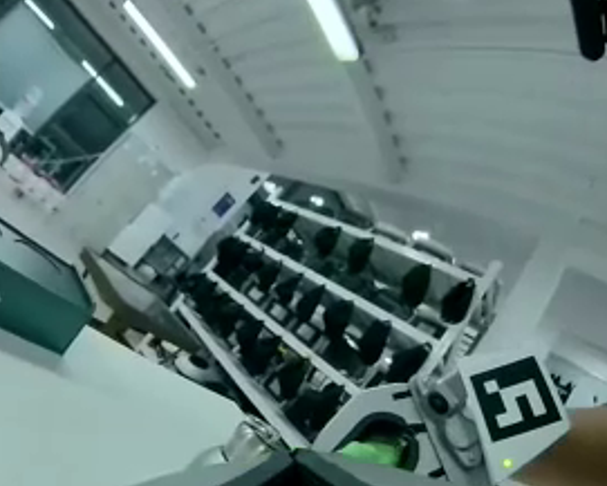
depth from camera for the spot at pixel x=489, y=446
roughly 0.2 m
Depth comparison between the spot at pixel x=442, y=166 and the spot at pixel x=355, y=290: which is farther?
the spot at pixel x=442, y=166
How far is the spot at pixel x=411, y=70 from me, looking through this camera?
roughly 2.3 m
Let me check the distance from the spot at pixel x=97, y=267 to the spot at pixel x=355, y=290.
roughly 1.5 m
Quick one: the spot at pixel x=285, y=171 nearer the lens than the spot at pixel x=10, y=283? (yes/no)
no
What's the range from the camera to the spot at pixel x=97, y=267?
roughly 1.5 m
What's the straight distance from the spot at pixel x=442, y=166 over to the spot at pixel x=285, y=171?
roughly 2.1 m
